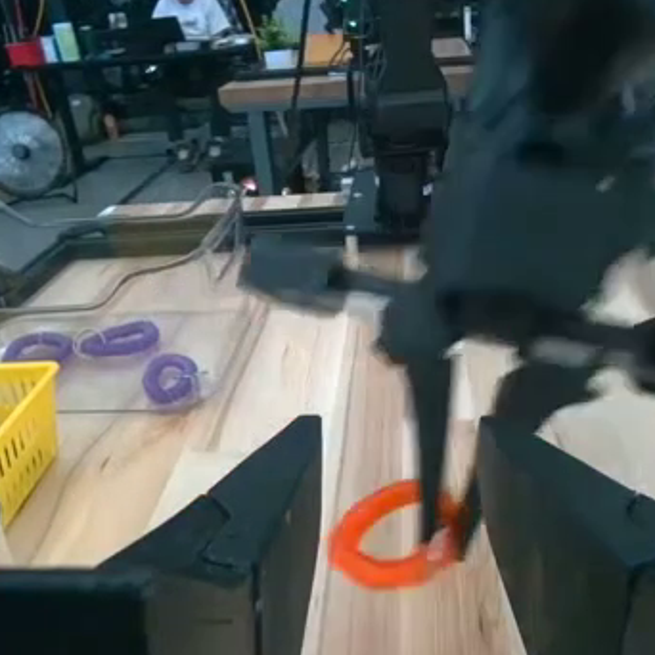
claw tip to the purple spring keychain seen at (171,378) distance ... 348 millimetres
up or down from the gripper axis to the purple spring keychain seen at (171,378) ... down
